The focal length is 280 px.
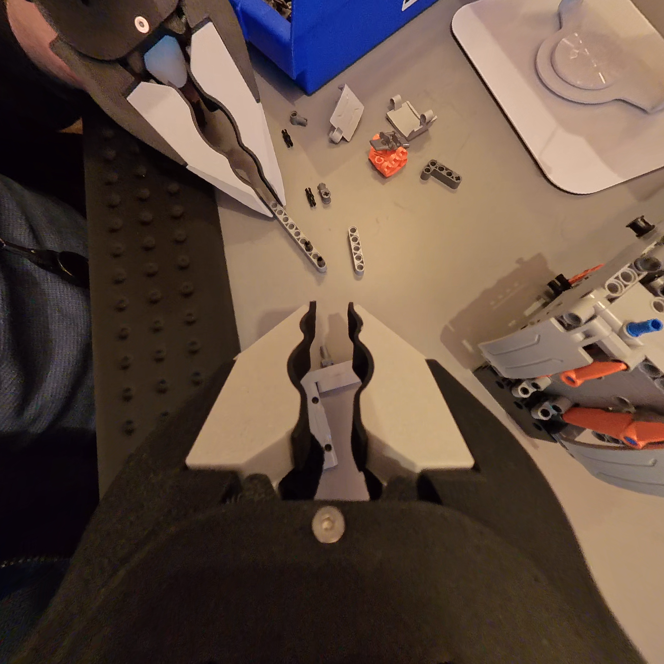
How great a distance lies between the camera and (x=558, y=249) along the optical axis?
221 mm

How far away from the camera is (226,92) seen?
0.171 m

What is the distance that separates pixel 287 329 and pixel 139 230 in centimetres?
18.2

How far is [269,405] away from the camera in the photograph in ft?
0.252

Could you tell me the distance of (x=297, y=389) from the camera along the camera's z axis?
82 mm

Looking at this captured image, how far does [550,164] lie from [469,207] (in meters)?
0.078

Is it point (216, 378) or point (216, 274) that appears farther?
point (216, 274)

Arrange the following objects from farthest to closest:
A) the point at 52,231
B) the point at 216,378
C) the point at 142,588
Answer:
the point at 52,231, the point at 216,378, the point at 142,588

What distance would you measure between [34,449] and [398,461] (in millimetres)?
266

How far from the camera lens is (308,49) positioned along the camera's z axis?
22.1 centimetres

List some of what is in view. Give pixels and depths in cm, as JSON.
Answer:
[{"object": "stub pin", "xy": [326, 358], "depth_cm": 20.1}, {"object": "blue parts bin", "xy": [323, 43], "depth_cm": 22.5}]

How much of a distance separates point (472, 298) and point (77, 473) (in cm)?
32.2

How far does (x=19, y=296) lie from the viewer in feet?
0.646

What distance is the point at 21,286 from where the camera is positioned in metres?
0.200

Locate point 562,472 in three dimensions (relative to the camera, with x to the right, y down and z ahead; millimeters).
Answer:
(154, 94, 187)

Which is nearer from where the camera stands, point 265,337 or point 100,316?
point 265,337

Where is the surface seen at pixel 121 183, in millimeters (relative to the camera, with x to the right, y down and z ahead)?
(-167, -118, 221)

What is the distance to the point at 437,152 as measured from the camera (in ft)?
0.798
